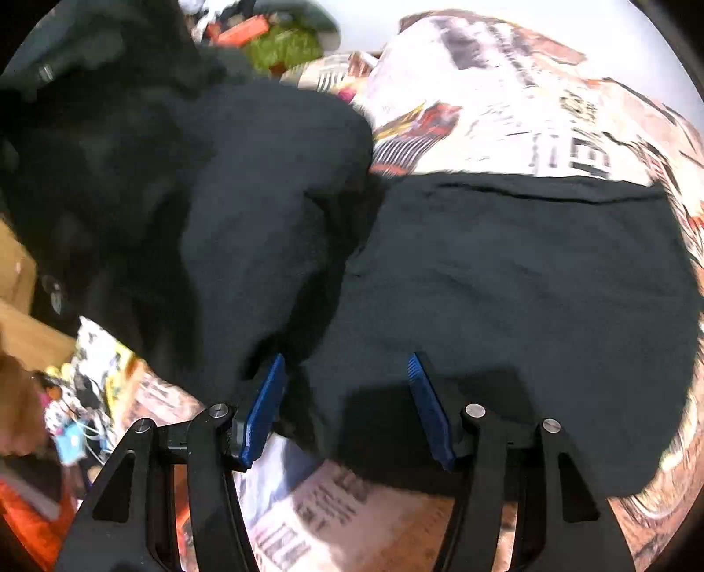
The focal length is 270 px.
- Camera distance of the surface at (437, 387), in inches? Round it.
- around 3 in
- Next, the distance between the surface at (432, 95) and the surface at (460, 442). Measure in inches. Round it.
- around 14 in
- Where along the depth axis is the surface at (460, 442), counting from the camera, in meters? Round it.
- around 0.06 m
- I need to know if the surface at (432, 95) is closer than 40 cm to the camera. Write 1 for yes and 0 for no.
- 1
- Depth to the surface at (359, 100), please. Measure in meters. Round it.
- around 0.32 m
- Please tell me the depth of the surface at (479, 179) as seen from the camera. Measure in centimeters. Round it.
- around 14 cm
